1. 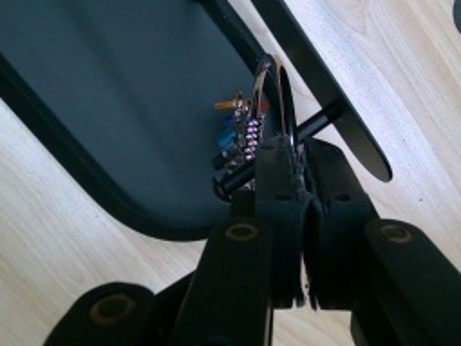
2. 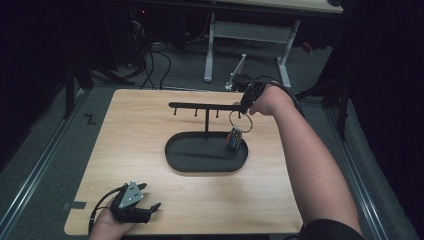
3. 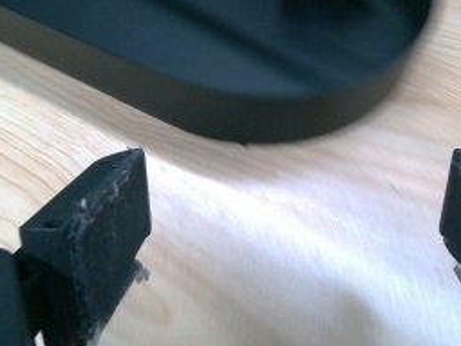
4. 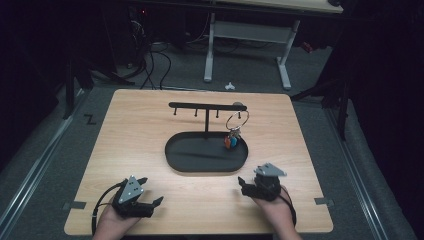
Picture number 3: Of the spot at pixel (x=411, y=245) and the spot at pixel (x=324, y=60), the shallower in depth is the spot at pixel (x=411, y=245).
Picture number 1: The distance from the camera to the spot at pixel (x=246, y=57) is 28.6 cm.
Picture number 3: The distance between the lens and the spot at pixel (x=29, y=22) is 15.7 cm.
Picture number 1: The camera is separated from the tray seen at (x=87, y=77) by 28.7 cm.
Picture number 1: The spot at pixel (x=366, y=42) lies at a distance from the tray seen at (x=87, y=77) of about 20.9 cm.
